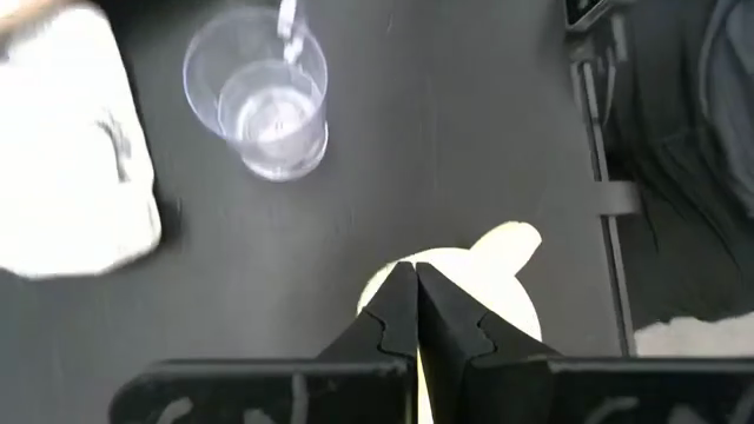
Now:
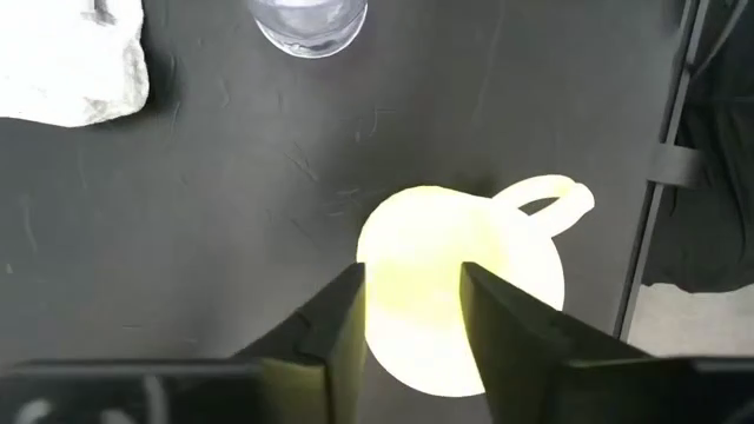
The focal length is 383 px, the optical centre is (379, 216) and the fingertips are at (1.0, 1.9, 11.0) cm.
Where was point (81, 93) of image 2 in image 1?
[110, 241]
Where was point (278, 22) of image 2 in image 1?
[261, 155]
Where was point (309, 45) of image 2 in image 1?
[288, 166]
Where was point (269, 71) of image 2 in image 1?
[257, 196]
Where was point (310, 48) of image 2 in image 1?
[289, 169]
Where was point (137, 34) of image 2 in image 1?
[150, 188]
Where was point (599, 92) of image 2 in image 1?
[531, 152]
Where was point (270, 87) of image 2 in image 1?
[261, 208]
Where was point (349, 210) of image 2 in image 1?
[348, 289]
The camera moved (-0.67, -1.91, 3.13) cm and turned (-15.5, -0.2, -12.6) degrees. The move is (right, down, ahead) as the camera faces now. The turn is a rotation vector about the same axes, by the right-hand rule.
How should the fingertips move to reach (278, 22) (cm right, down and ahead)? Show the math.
Same point in image 1: (261, 155)
Lens distortion: small
Corrected for the turn = (261, 155) rotated by (15.5, 0.2, 12.6) degrees = (281, 14)
Disparity in y = 14 − 22 = -8 px, too small to triangulate
Depth by eye ≈ 18.0 cm
Right of the camera = (x − centre x) × depth ÷ focal length = (278 − 379) × 18.0 ÷ 383 = -4.7 cm
Down from the camera = (y − centre y) × depth ÷ focal length = (22 − 216) × 18.0 ÷ 383 = -9.1 cm
From the fingertips = (right, down, depth) − fingertips = (-4.7, -9.1, 18.0) − (1.0, 1.9, 11.0) = (-5.7, -11.0, 7.0) cm
Would the fingertips close on that exact spot? no
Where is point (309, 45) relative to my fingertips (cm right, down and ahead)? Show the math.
Same point in image 1: (288, 166)
Lens distortion: small, but the parallax is too slight for a reliable depth
Depth by eye ≈ 20.4 cm
Right of the camera = (x − centre x) × depth ÷ focal length = (309 − 379) × 20.4 ÷ 383 = -3.7 cm
Down from the camera = (y − centre y) × depth ÷ focal length = (45 − 216) × 20.4 ÷ 383 = -9.1 cm
From the fingertips = (right, down, depth) − fingertips = (-3.7, -9.1, 20.4) − (1.0, 1.9, 11.0) = (-4.7, -11.0, 9.4) cm
Would the fingertips close on that exact spot? no
